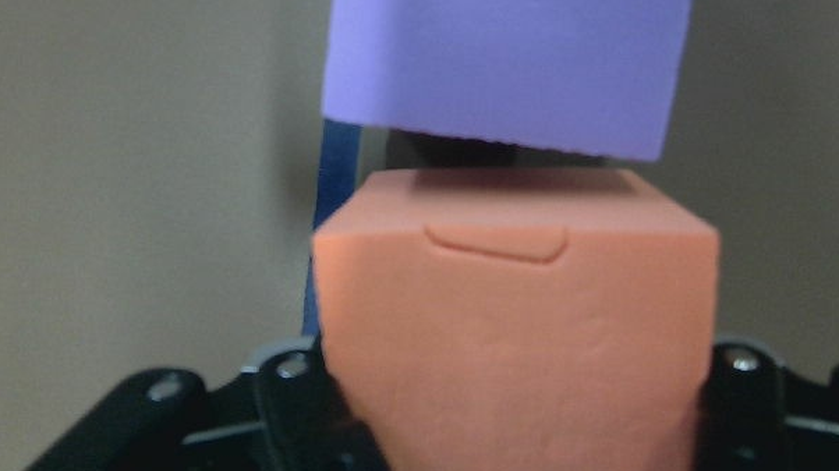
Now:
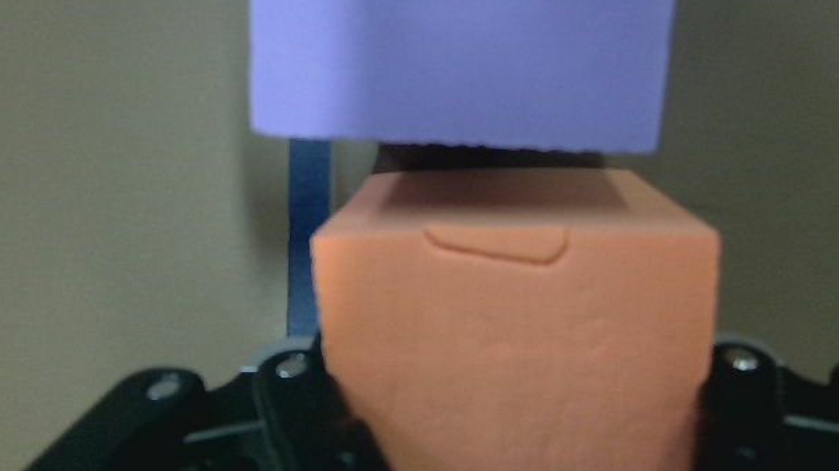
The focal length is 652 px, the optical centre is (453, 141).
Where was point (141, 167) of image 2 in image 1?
[187, 136]
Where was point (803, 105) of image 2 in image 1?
[782, 131]
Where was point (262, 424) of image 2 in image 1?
on the gripper
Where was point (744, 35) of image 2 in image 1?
[737, 66]
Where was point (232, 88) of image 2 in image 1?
[277, 72]
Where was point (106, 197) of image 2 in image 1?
[152, 160]
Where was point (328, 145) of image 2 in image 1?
[360, 130]
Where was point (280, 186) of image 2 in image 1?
[312, 163]
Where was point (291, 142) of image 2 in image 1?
[326, 125]
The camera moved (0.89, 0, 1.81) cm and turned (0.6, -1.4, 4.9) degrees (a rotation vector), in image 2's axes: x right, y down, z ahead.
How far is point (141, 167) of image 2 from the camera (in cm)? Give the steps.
Match in image 1: (187, 136)
Lens distortion: small
Corrected for the turn = (187, 136) rotated by (-0.6, 1.4, -4.9) degrees = (206, 165)
Shift in x = 206 - 141 = 65 px
Pixels from centre = 206 - 453 = -247 px
Depth = (focal length · move right - pixels from centre · move ahead) / shift = (652 · 0.89 - (-247) · 1.81) / 65 = (580.28 - (-447.07)) / 65 = 1027.35 / 65 = 15.8 cm
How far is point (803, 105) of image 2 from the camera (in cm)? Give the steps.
Match in image 1: (782, 131)
Lens distortion: small
Corrected for the turn = (782, 131) rotated by (-0.6, 1.4, -4.9) degrees = (800, 109)
Shift in y = 109 - 105 = 4 px, too small to triangulate
Depth by eye ≈ 15.3 cm
